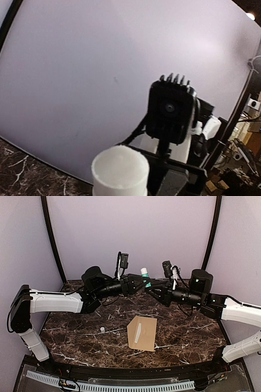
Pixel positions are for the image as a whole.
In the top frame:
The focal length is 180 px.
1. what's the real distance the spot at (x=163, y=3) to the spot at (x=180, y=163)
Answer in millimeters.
611 mm
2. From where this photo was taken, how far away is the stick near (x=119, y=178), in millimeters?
58 mm
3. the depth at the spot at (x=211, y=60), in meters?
0.647 m
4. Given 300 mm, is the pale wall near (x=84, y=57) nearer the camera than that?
Nope
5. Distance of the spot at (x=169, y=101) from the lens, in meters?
0.136 m
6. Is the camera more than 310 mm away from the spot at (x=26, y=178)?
Yep
